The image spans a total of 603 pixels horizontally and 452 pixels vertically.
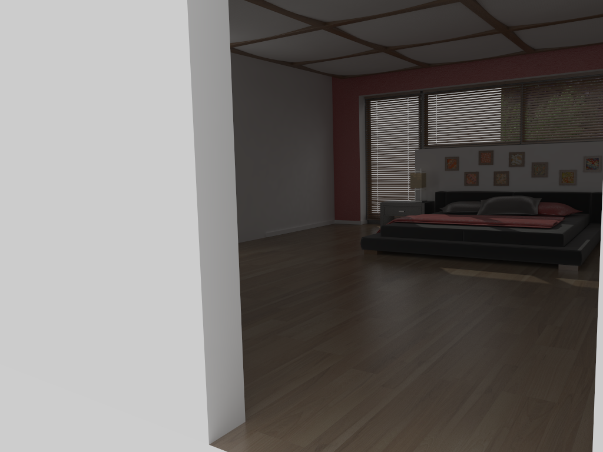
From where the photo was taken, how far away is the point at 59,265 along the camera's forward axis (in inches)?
90.9

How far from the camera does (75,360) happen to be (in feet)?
7.60

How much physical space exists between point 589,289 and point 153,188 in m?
3.49

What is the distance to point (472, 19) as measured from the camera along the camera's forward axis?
504 cm

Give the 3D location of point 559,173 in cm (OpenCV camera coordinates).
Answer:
(337, -69, 683)

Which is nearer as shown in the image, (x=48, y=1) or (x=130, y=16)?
(x=130, y=16)

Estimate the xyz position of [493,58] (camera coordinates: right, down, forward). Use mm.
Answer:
(2575, -2251, 7016)

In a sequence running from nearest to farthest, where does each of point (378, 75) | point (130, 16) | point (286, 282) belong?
point (130, 16) → point (286, 282) → point (378, 75)

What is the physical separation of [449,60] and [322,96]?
2202 mm

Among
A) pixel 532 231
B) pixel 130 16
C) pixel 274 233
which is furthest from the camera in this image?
pixel 274 233

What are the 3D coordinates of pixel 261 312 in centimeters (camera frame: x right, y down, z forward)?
(-28, 59, 357)

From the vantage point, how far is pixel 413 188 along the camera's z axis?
8282 mm

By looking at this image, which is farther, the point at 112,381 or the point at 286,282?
the point at 286,282

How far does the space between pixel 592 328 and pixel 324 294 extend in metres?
1.81

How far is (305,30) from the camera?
17.5 ft

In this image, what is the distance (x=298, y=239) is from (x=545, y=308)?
404cm

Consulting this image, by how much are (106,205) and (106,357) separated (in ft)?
2.11

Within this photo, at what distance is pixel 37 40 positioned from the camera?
87.3 inches

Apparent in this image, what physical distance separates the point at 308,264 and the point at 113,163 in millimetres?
3420

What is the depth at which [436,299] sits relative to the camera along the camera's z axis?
149 inches

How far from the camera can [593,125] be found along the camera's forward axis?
684 centimetres

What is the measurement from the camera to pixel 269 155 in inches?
292

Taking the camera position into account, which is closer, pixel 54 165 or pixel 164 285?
pixel 164 285
